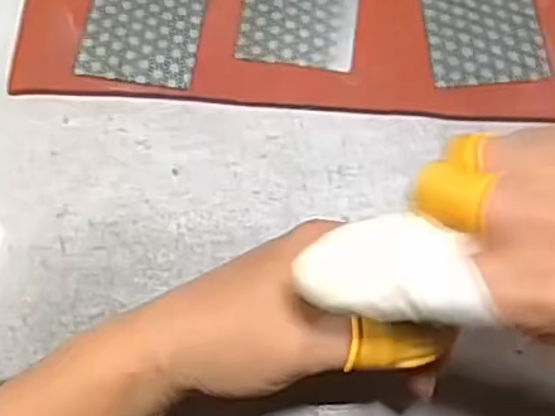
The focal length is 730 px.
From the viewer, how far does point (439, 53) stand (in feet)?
1.264

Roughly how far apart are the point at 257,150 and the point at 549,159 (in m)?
0.184

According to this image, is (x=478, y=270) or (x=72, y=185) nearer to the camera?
(x=478, y=270)

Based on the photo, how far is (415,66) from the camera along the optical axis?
378mm

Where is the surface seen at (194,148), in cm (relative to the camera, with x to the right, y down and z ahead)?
(-4.3, -3.1, 38.0)

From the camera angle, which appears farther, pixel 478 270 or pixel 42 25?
pixel 42 25

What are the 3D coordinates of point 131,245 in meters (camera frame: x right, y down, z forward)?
(-0.072, 0.018, 0.366)

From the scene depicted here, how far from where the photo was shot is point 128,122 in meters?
0.386

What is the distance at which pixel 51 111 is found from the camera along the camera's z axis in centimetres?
38.7

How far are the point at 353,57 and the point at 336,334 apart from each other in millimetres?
178

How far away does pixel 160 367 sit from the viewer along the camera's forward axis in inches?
10.63

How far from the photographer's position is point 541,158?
0.222m

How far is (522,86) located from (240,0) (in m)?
0.158

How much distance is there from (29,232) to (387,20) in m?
0.215

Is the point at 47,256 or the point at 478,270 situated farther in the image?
the point at 47,256

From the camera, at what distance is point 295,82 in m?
0.385

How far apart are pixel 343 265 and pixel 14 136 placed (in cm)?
22.3

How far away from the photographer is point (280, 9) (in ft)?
1.294

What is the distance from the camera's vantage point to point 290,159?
0.378 m

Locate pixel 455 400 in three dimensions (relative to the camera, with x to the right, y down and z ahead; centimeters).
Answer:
(8.2, 8.8, 34.2)

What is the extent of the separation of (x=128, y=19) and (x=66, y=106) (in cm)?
5.7
